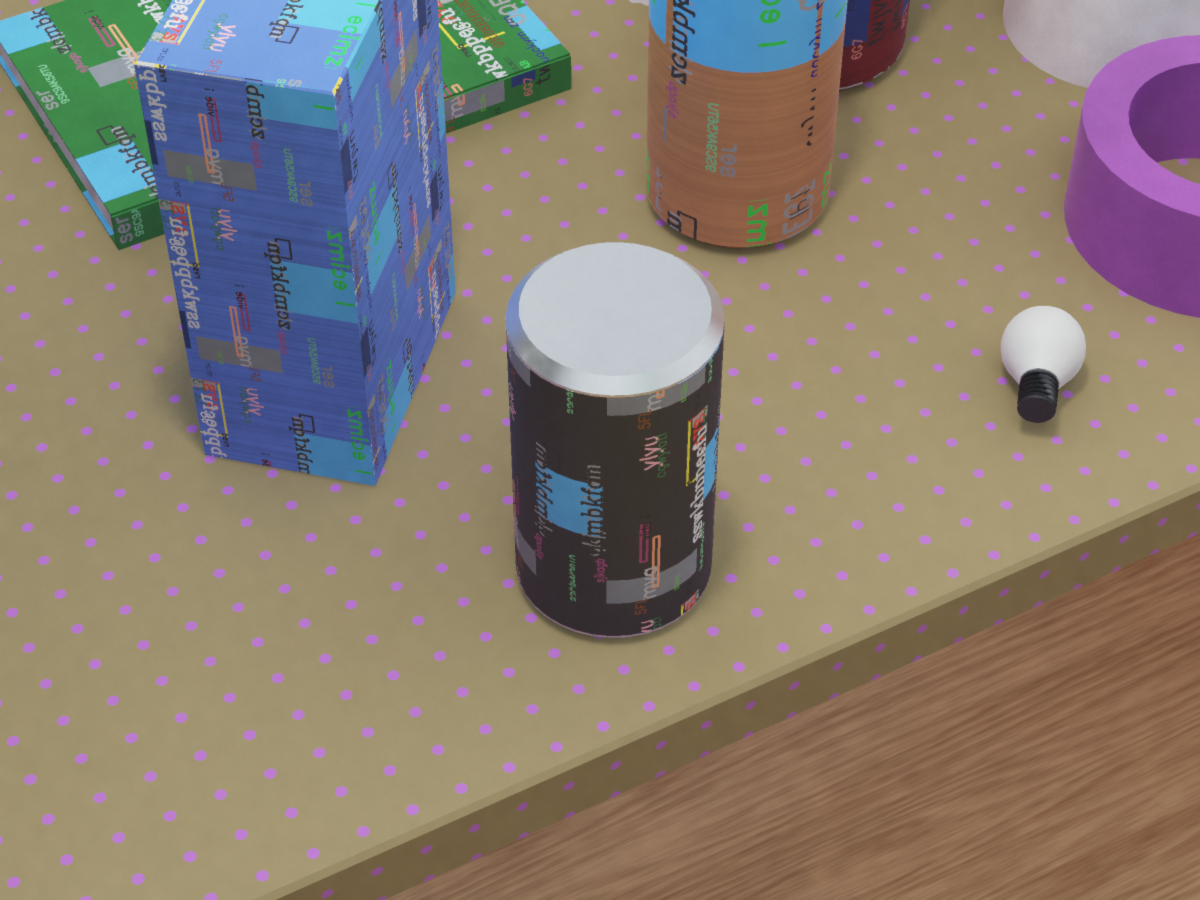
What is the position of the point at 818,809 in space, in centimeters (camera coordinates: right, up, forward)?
(14.6, -24.0, 157.2)

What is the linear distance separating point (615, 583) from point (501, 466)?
0.095 meters

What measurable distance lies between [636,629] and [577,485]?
72 mm

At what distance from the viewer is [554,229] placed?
91.4 cm

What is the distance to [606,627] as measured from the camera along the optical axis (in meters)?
0.768

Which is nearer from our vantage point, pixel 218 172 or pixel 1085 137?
pixel 218 172

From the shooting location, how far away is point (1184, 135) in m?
0.933

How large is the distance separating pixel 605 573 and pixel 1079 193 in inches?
10.57

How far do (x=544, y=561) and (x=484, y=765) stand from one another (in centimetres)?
6.8

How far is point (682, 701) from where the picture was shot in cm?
75.9

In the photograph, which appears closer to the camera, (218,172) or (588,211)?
(218,172)

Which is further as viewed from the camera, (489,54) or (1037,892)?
(1037,892)

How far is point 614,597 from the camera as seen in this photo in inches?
29.79

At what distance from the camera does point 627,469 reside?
712 mm

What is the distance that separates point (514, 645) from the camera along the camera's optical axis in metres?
0.775

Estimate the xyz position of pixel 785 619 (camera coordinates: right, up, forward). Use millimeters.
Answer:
(62, -56, 782)

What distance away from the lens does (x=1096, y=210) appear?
2.895 ft

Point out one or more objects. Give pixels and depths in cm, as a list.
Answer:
- bulb (1042,358): 83.2 cm
- can (614,436): 70.1 cm
